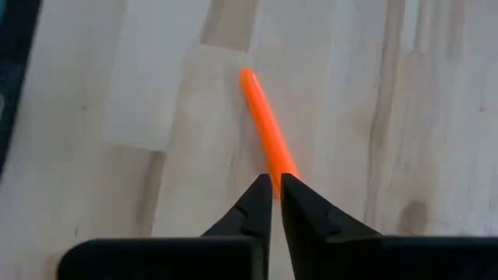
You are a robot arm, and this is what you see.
> Looking at this photo, what's the depth of the orange marker? Tell me briefly.
14.9 cm.
> The orange marker sideways from the fingers: how far? Tell me briefly.
0.6 cm right.
